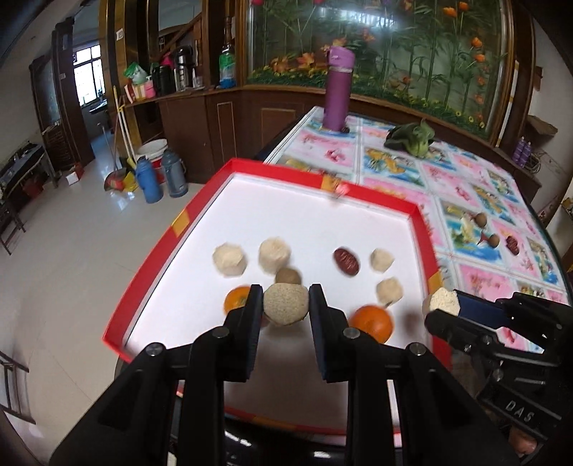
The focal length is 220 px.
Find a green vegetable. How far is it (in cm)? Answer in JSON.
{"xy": [412, 138], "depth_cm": 39.1}
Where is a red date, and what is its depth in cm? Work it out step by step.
Pixel: (346, 260)
Edge pixels: (335, 250), (358, 273)
Span in pixels = sqrt((358 - 335)^2 + (273 - 250)^2) = 33 px
Actual span ≈ 2.9 cm
Distance = focal length * actual span / span in pixels = 220 * 2.9 / 33 = 19.3 cm
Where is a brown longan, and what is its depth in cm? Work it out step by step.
Pixel: (287, 275)
Edge pixels: (276, 274), (300, 276)
Span in pixels = sqrt((300 - 276)^2 + (276 - 274)^2) = 24 px
Actual span ≈ 1.9 cm
Distance = focal length * actual span / span in pixels = 220 * 1.9 / 24 = 17.4 cm
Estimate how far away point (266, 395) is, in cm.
11.8
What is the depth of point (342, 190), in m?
0.252
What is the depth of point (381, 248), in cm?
21.9
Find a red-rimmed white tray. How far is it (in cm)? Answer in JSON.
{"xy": [322, 181], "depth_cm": 26.1}
